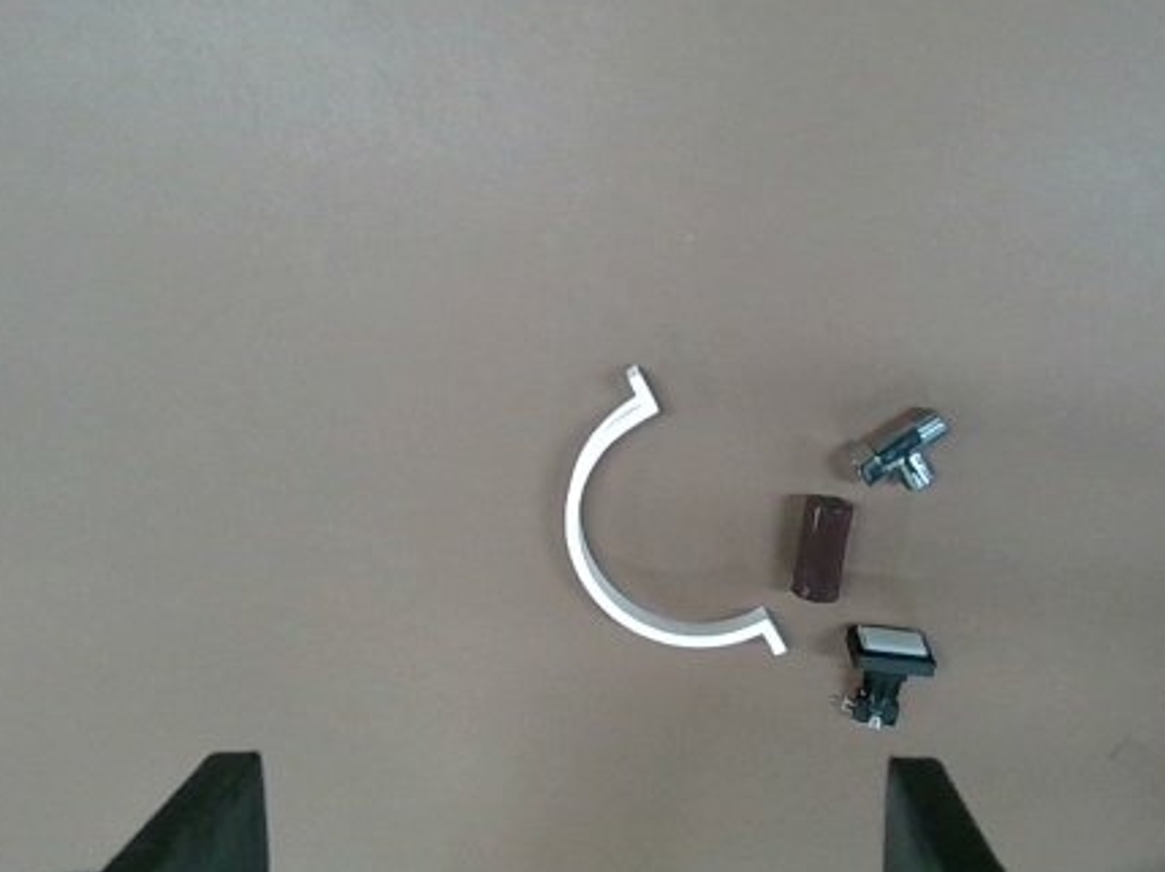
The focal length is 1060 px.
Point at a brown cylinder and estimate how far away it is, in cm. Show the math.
Position in the image: (824, 541)
Endpoints: (812, 602), (831, 497)
Size in pixels = sqrt((831 - 812)^2 + (602 - 497)^2) = 107 px
Real size ≈ 6.5 cm
Distance = focal length * real size / size in pixels = 1060 * 6.5 / 107 = 64.4 cm
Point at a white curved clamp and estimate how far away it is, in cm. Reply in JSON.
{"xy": [756, 623], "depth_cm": 65.3}
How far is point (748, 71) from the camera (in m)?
0.604
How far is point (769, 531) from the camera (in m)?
0.661
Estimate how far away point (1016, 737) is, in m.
0.693
